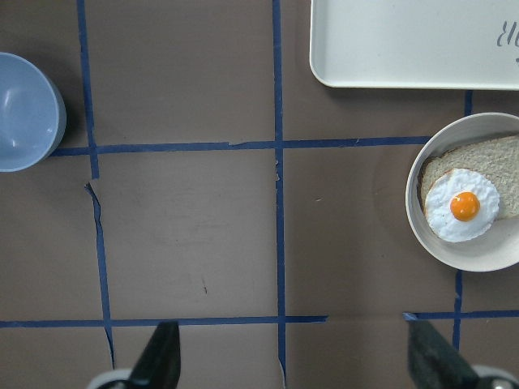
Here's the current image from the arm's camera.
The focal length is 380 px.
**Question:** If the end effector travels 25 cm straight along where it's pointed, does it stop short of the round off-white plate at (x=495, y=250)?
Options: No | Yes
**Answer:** Yes

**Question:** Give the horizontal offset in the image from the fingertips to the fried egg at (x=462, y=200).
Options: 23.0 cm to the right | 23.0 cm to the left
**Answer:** 23.0 cm to the right

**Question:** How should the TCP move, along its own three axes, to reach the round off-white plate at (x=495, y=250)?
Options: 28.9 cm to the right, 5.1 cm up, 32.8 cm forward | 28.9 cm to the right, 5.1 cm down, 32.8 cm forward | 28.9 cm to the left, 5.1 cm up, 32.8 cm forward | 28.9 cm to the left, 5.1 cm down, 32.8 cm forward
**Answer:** 28.9 cm to the right, 5.1 cm down, 32.8 cm forward

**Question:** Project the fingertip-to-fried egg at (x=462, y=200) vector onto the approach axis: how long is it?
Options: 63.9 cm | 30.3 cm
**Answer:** 30.3 cm

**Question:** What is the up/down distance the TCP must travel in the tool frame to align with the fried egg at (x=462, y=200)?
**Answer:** 1.8 cm up.

